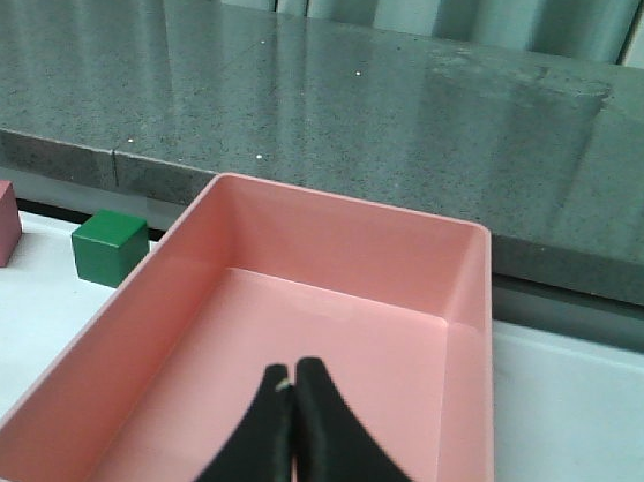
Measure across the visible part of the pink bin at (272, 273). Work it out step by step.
Actual size ≈ 25.4 cm
Edge pixels: (57, 357), (490, 353)
Size in the image = √((490 − 57)² + (357 − 353)²) = 433 px
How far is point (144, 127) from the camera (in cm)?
57.6
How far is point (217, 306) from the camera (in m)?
0.495
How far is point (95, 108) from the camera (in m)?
0.601
